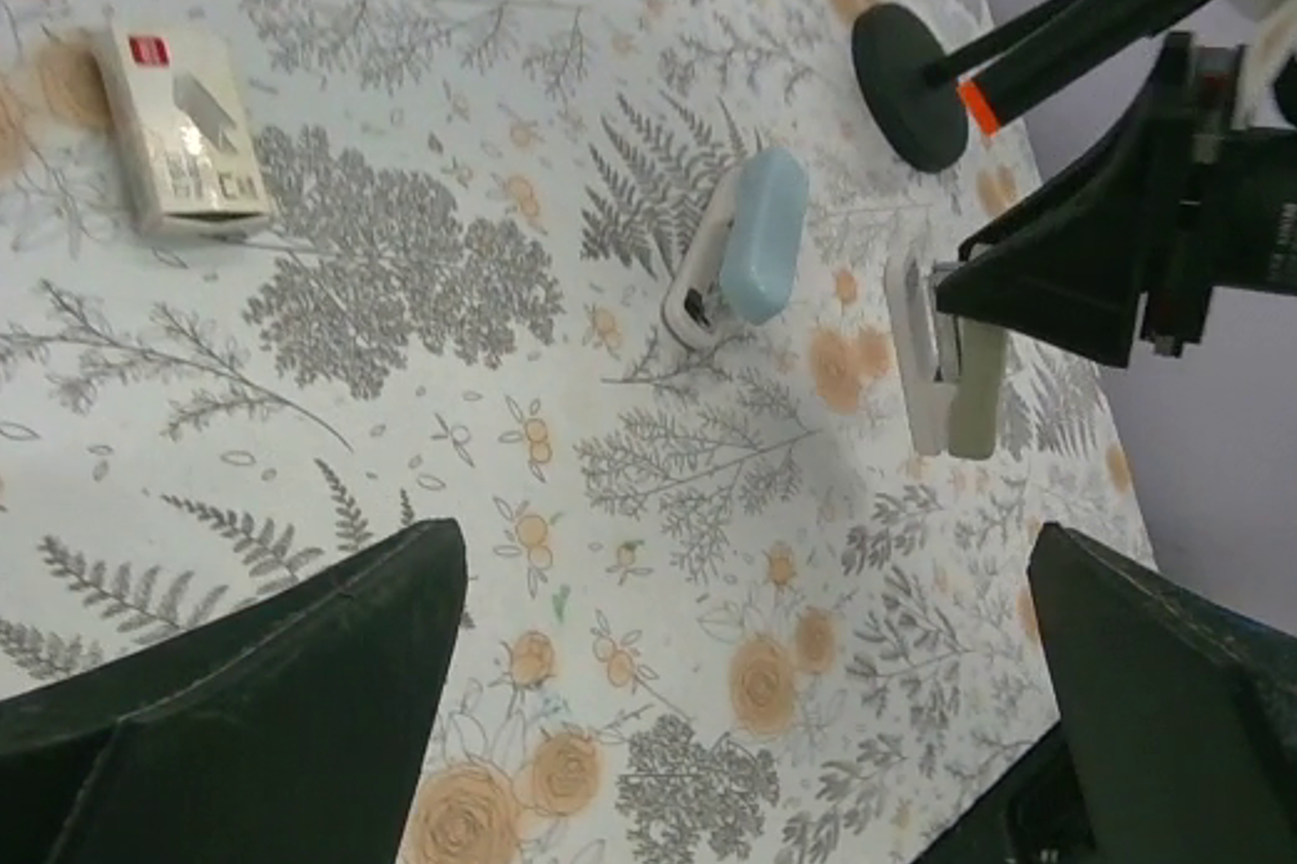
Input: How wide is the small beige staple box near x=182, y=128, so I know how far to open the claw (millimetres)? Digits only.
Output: 33
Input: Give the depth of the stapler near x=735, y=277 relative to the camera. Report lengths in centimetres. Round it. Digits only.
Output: 39
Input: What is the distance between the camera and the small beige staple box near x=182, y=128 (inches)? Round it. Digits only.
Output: 10
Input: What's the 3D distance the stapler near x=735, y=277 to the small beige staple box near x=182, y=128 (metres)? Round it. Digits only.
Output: 0.20
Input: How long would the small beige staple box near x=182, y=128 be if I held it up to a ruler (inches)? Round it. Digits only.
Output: 2
